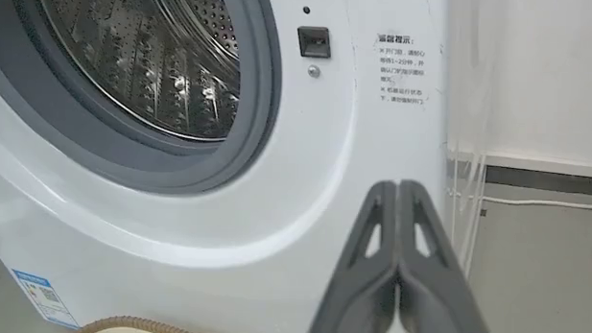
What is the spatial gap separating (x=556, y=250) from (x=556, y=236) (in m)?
0.035

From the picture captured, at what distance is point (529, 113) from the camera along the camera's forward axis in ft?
2.605

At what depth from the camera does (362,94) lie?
320 mm

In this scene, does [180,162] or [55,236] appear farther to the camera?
[55,236]

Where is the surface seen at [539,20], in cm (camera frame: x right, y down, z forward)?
(39.2, -23.9, 70.6)

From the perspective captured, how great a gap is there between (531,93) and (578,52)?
10.4cm

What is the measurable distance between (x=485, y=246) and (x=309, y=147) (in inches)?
20.64

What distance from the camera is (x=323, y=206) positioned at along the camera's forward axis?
396 mm

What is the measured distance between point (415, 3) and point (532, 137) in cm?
65.7

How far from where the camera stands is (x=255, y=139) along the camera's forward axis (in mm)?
412

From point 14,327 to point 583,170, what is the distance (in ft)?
3.328

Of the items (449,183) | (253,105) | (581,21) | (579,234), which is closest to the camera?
(449,183)

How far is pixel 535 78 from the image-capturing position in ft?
2.483

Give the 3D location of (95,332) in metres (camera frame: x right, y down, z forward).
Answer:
(-0.231, 0.195, 0.596)

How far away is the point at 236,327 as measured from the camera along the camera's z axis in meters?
0.565

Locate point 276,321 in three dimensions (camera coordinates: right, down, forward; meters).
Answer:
(-0.020, 0.167, 0.520)

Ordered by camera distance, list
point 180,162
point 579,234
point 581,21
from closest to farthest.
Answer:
point 180,162
point 581,21
point 579,234

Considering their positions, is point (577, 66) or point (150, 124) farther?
point (577, 66)

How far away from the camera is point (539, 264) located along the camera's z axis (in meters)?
0.722

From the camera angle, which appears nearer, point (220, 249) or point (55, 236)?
point (220, 249)

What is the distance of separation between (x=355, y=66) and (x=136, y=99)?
0.382 metres

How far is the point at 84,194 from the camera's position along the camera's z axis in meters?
0.577

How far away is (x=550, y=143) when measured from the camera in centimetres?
80.4
